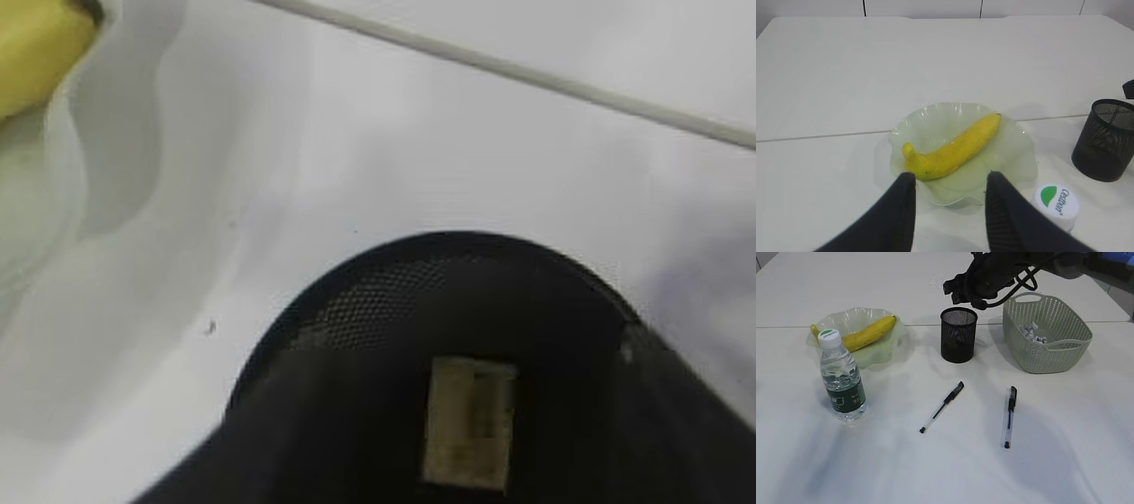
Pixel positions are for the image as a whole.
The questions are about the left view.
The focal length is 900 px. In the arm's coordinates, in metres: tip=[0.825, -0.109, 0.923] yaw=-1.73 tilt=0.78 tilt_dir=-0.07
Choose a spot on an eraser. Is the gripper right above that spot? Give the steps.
Eraser: pixel (469, 421)
Where the gripper would land: (504, 422)
Offset right in the picture ≈ -0.009 m
Offset up in the picture ≈ 0.001 m
Picture right, in the arm's axes = (cos(yaw), sin(yaw)) = (cos(-1.73), sin(-1.73)) = (-0.159, -0.987)
Picture up, in the arm's axes = (-sin(yaw), cos(yaw)) = (0.987, -0.159)
Move = offset right × picture right + offset up × picture up = -0.009 × (-0.159, -0.987) + 0.001 × (0.987, -0.159) = (0.002, 0.009) m
Goal = tip + move = (0.825, -0.109) + (0.002, 0.009) = (0.827, -0.100) m
Distance to move = √(0.002² + 0.009²) = 0.009 m
Lined up (within 0.02 m)? 0.009 < 0.02, so yes
